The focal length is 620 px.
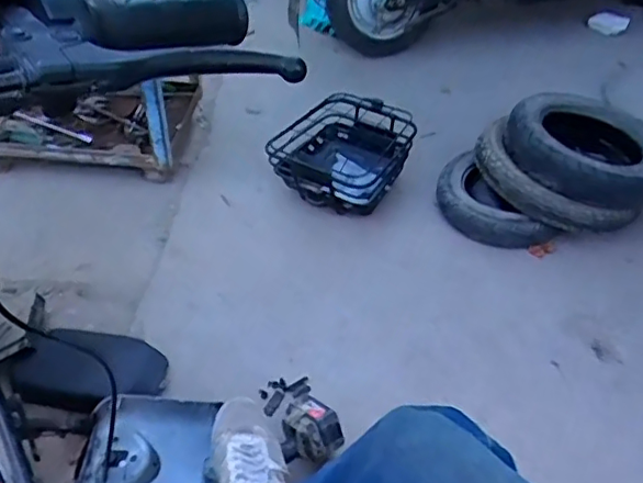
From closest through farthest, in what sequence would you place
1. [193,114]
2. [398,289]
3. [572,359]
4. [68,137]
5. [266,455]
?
[266,455] → [572,359] → [398,289] → [68,137] → [193,114]

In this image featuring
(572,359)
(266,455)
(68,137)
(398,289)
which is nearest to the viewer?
(266,455)

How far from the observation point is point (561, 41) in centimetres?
140.4

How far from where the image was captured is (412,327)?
1.300m

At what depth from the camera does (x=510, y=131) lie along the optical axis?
1.373 meters

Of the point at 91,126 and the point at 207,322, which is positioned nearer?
the point at 207,322

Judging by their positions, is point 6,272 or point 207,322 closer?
point 207,322

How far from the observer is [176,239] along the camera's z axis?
146.2cm

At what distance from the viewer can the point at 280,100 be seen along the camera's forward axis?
164.0 cm

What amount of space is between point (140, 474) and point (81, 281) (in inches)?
21.46

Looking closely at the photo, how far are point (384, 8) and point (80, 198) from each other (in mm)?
926

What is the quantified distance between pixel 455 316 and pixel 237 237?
52.2cm

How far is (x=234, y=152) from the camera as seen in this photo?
1654 mm

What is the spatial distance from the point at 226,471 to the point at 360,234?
27.40 inches

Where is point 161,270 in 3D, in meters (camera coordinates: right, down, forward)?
(-0.363, 0.066, 1.416)

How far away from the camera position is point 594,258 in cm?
137.9

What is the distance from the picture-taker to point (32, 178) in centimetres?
150.7

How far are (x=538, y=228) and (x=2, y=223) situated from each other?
4.103 feet

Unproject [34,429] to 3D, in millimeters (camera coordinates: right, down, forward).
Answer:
(-499, 327, 1084)

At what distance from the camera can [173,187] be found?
1.548 metres

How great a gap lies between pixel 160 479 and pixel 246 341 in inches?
13.15

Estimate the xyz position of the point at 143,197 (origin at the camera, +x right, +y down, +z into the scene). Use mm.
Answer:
(-438, -109, 1530)

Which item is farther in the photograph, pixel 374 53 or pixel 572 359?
pixel 374 53
